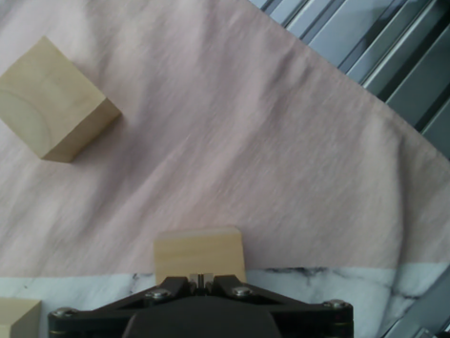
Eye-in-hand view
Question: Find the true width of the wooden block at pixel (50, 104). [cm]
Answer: 8 cm

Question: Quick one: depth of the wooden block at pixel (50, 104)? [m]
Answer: 0.29 m

